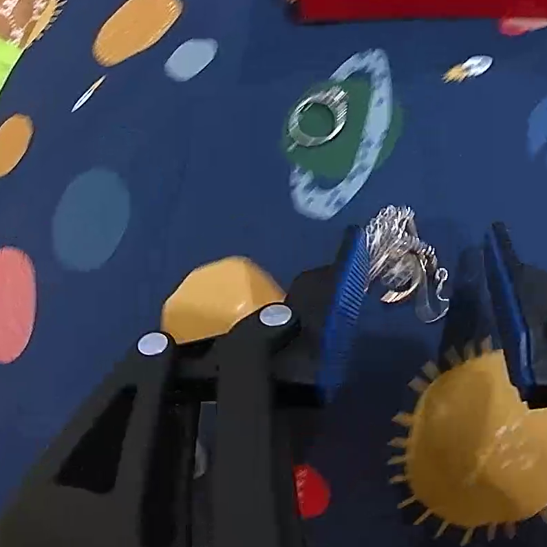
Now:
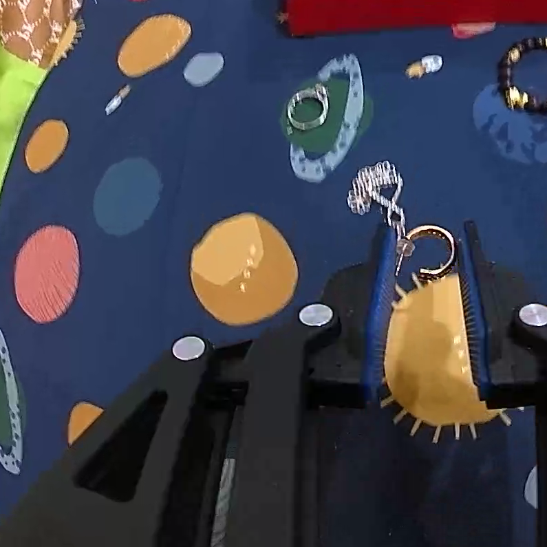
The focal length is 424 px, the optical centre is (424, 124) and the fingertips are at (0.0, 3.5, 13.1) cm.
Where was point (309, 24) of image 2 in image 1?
[324, 7]
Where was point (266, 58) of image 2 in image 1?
[269, 48]
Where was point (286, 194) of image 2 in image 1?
[286, 234]
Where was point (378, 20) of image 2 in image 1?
[409, 7]
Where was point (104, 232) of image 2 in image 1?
[64, 264]
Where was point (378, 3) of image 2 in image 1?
out of view
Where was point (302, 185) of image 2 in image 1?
[305, 223]
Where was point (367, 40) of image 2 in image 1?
[396, 32]
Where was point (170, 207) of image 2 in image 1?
[141, 239]
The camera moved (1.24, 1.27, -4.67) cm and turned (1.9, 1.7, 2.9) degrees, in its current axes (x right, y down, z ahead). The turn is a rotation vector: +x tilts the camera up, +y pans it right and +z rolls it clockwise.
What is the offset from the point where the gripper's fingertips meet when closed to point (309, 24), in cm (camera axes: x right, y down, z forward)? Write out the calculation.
Same point in image 1: (324, 7)
Lens distortion: small
Without the rotation = (324, 7) rotated by (-1.9, -1.7, -2.9) degrees = (306, 27)
Parallax in x = 306 - 309 = -3 px, too small to triangulate
Estimated depth ≈ 22.7 cm
Right of the camera ≈ -6.5 cm
Down from the camera ≈ -5.6 cm
Offset = (right, down, depth) - fingertips = (-6.5, -5.6, 22.7) - (0.0, 3.5, 13.1) = (-6.5, -9.1, 9.6) cm
Is that point where the fingertips would close? no
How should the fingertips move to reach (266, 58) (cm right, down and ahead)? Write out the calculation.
Same point in image 1: (269, 48)
Lens distortion: too large to triangulate
Estimated depth ≈ 22.4 cm
Right of the camera ≈ -8.9 cm
Down from the camera ≈ -3.7 cm
Offset = (right, down, depth) - fingertips = (-8.9, -3.7, 22.4) - (0.0, 3.5, 13.1) = (-8.9, -7.2, 9.3) cm
Is that point where the fingertips would close? no
